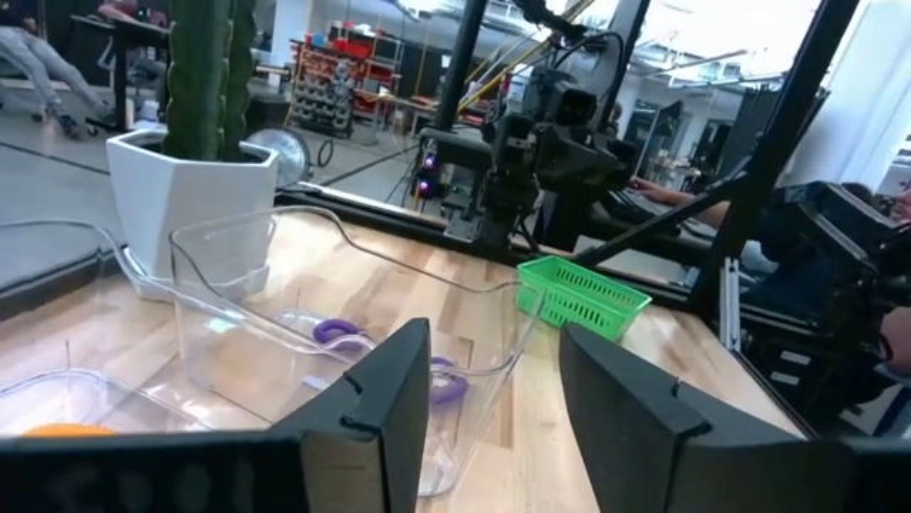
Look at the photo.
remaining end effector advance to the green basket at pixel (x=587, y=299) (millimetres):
361
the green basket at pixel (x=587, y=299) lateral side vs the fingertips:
right
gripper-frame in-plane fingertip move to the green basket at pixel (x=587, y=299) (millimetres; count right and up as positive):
(127, -155)
